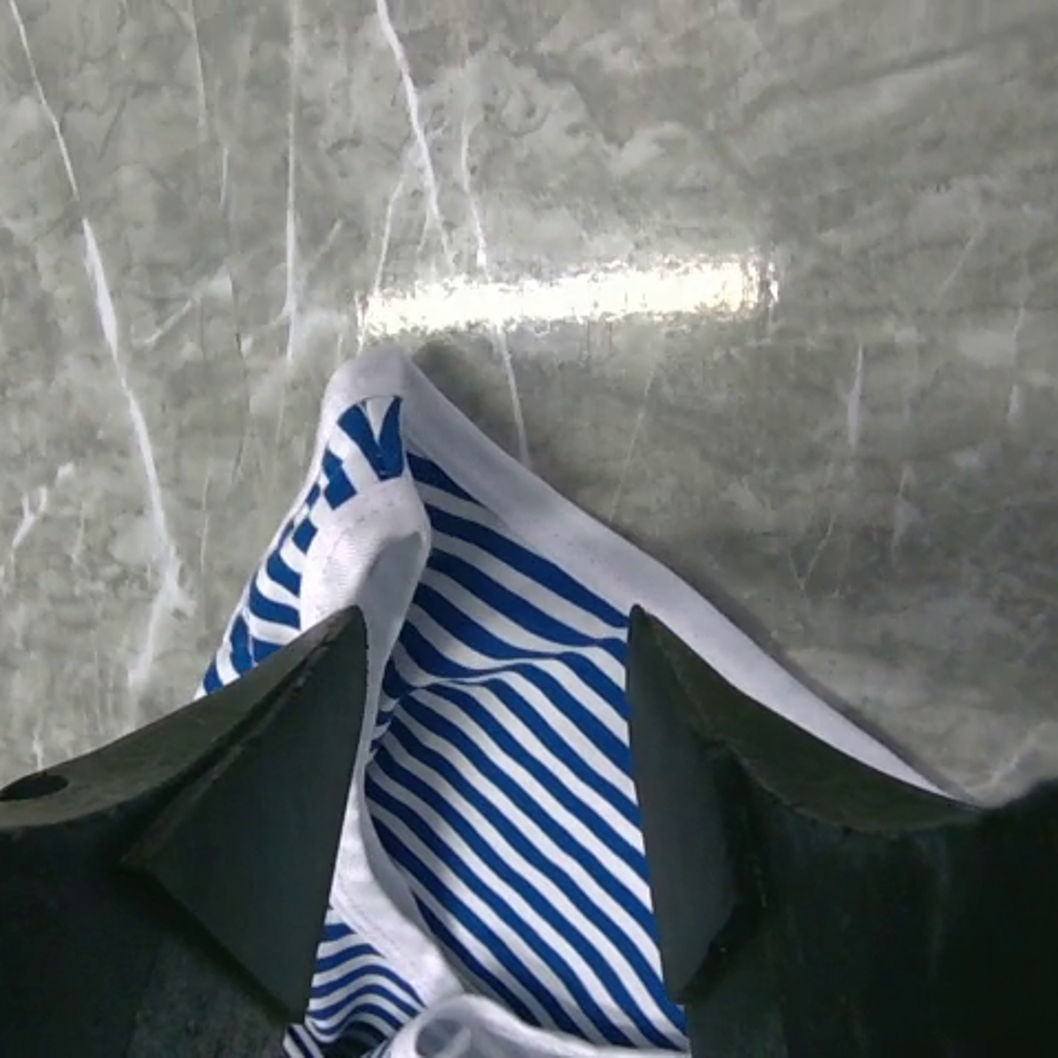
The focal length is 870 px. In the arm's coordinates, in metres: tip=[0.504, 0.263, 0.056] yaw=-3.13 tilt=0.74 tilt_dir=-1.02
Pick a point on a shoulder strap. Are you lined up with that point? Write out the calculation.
Shoulder strap: pixel (367, 542)
Going straight down, the gripper lands at: (564, 579)
Offset right in the image ≈ -0.031 m
Offset up in the image ≈ 0.010 m
Image right, in the arm's axes = (cos(yaw), sin(yaw)) = (cos(-3.13), sin(-3.13)) = (-1.000, -0.012)
Image up, in the arm's axes = (-sin(yaw), cos(yaw)) = (0.012, -1.000)
Move = offset right · image right + offset up · image up = -0.031 · (-1.000, -0.012) + 0.010 · (0.012, -1.000) = (0.031, -0.010) m
Goal = tip + move = (0.504, 0.263) + (0.031, -0.010) = (0.535, 0.253) m
Length of the move = √(0.031² + (-0.010)²) = 0.033 m
Lined up (within 0.02 m)? 0.033 ≥ 0.02, so no
